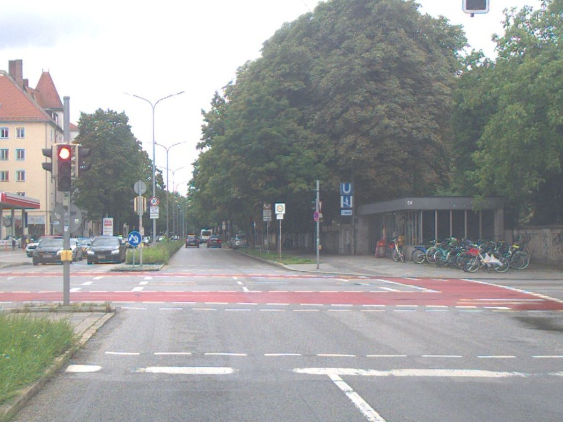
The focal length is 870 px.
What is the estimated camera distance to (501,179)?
3899 centimetres

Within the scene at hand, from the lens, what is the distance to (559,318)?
16531mm

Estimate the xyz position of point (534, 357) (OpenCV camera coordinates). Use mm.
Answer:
(3140, 1753, 11077)

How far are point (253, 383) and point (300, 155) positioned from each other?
47057mm

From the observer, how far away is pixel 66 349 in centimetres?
1011

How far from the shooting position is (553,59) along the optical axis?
3528 centimetres

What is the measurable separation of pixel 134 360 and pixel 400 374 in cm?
312

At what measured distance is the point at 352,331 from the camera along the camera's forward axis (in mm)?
14130

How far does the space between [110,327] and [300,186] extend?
4038 centimetres

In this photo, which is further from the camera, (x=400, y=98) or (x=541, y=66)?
(x=400, y=98)

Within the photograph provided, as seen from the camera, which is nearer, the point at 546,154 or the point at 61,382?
the point at 61,382

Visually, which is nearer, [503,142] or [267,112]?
[503,142]

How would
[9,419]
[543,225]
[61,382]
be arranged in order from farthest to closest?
[543,225], [61,382], [9,419]

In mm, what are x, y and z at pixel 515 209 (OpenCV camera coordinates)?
(11564, -36, 44296)

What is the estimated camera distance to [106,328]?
13689 millimetres

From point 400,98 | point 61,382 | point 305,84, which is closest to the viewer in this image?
point 61,382

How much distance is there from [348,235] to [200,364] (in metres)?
47.8

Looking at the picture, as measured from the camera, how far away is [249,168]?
54.7 meters

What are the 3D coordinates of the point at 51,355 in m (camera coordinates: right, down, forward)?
(-2.44, 1.47, 9.00)

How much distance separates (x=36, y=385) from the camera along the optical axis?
7.89m

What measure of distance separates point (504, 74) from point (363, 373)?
29.4m

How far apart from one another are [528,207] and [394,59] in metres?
18.6

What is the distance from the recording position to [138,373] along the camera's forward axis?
9.40 metres
